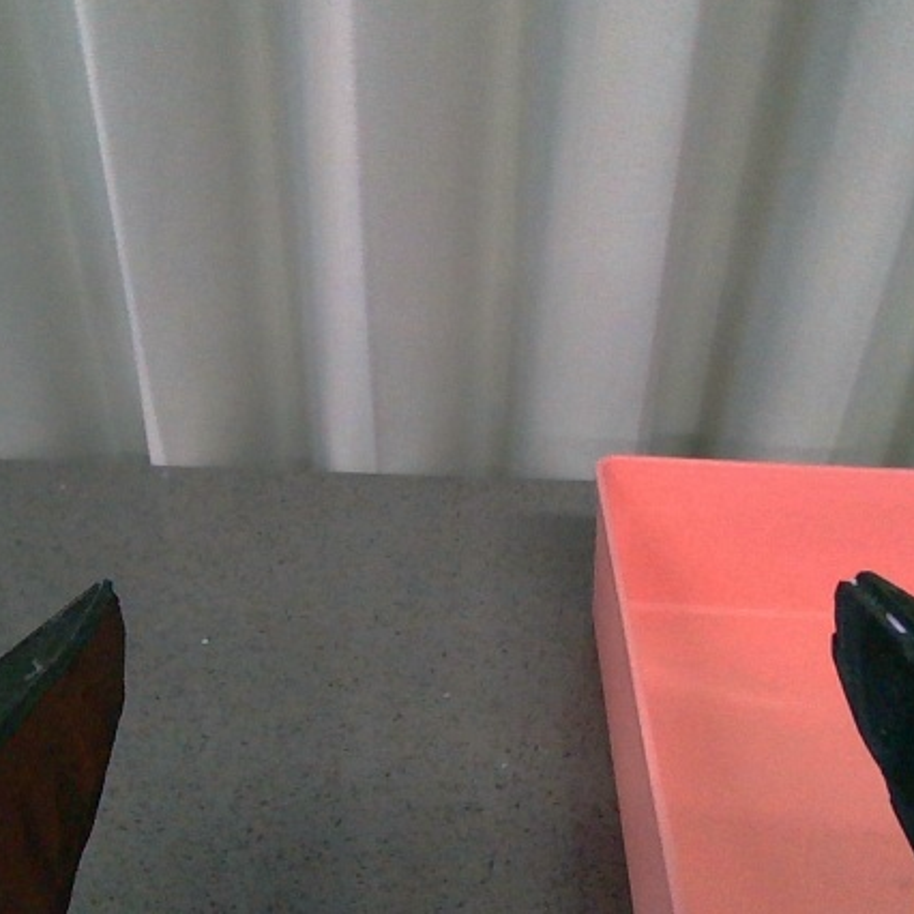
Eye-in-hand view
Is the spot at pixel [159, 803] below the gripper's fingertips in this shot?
yes

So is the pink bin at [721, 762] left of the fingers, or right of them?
right

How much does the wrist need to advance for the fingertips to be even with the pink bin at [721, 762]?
7.9 inches

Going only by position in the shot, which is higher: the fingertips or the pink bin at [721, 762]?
the fingertips

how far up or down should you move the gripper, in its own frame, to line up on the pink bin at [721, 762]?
down by 11.5 inches

